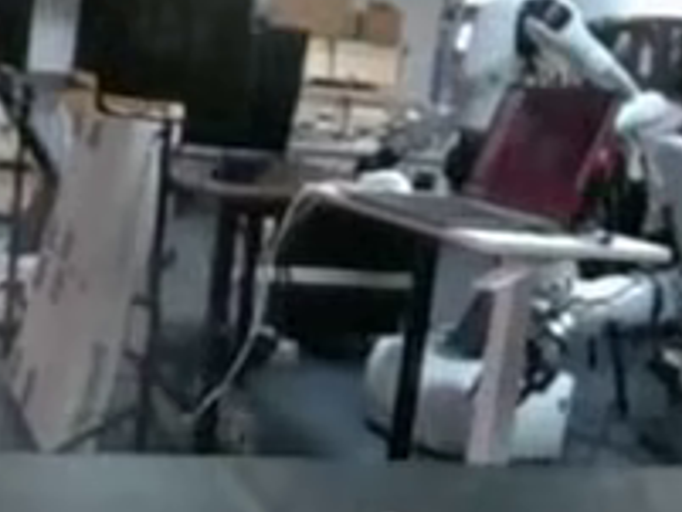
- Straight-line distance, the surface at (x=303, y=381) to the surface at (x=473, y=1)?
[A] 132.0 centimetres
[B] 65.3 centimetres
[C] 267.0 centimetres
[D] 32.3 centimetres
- A
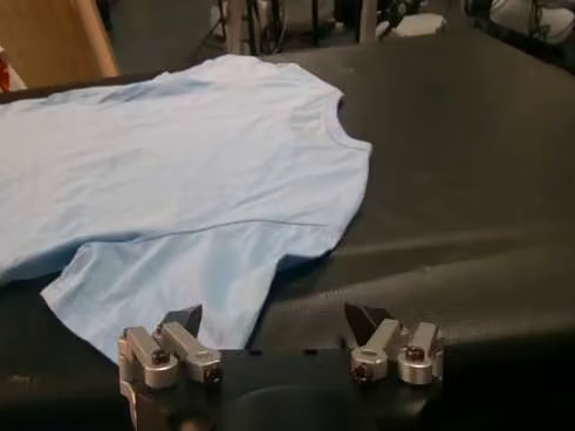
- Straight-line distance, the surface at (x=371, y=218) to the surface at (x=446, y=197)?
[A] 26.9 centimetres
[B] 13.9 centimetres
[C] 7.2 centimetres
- C
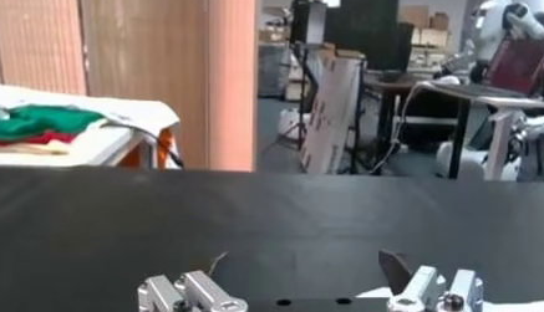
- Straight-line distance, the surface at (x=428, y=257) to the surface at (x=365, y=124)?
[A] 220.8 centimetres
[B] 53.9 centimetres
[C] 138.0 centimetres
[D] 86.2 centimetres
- A
